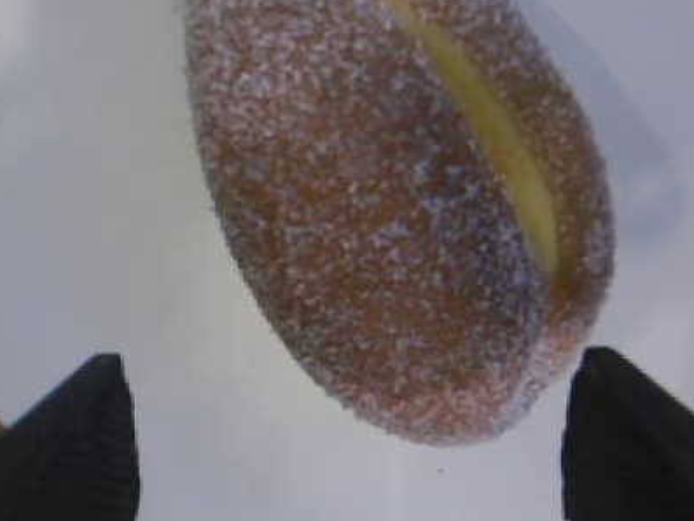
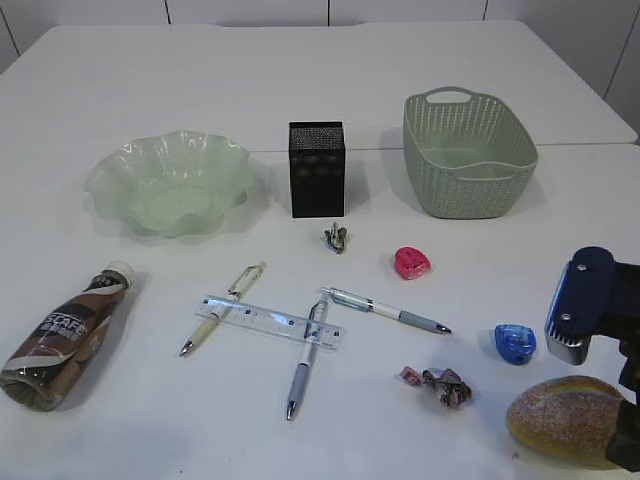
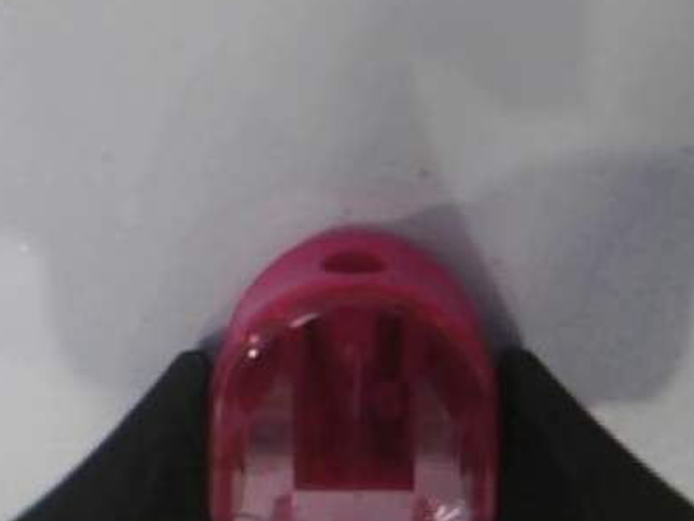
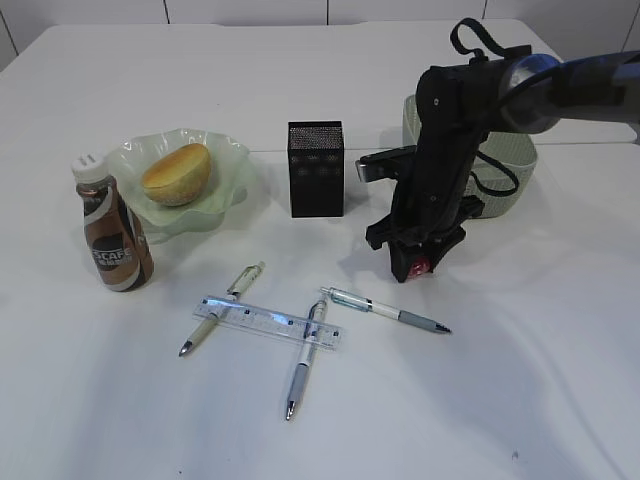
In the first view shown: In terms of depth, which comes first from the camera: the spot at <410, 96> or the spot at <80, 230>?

The spot at <410, 96>

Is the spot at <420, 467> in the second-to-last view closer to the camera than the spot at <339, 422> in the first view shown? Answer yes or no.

Yes

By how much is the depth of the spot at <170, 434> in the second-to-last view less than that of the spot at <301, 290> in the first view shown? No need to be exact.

4 cm

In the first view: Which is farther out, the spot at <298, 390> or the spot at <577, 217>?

The spot at <298, 390>

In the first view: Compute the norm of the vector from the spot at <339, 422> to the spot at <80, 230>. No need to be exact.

7 cm

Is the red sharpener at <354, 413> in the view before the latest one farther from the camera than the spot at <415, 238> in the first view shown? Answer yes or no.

No

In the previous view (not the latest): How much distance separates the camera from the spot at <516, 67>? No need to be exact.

10 cm

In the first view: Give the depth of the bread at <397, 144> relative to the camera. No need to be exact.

12 cm

